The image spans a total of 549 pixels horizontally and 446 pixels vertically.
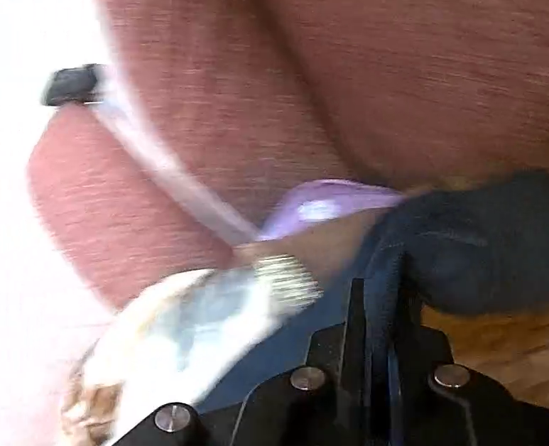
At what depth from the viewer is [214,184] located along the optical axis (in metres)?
0.337

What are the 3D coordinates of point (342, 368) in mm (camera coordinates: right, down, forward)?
(12, 29, 81)

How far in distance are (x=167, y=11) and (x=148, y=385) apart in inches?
10.02

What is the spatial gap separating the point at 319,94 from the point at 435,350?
26.5 centimetres

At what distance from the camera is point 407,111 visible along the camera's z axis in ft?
0.777

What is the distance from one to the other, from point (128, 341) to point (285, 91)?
0.748 feet

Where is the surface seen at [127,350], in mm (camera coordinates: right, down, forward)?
(-115, 97, 313)

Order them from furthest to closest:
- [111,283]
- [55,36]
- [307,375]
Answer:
[55,36] > [111,283] > [307,375]

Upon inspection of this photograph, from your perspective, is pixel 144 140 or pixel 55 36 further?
pixel 55 36

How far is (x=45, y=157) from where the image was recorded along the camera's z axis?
15.19 inches

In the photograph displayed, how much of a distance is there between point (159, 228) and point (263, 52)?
163mm

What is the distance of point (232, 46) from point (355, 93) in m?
0.100

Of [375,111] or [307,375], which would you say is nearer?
[307,375]

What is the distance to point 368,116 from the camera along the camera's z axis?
0.276 m

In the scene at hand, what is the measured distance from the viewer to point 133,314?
0.331 meters

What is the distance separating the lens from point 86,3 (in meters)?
0.276

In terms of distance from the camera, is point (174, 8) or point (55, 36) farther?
point (55, 36)

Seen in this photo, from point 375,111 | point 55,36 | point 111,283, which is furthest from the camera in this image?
point 55,36

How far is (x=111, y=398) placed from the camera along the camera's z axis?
305 millimetres

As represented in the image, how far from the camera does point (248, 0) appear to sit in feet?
0.949

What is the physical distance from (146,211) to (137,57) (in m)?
0.126

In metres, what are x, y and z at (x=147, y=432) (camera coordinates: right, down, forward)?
(-0.024, 0.036, 0.068)

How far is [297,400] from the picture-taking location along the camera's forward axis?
0.072 metres
